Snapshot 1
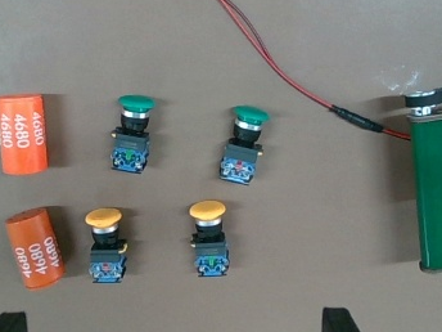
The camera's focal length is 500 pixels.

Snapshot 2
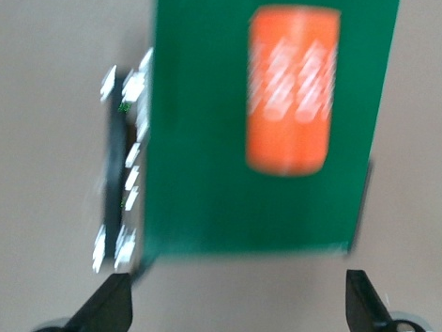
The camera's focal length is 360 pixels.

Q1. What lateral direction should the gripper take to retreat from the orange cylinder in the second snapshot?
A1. left

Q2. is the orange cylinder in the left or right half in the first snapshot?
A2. left

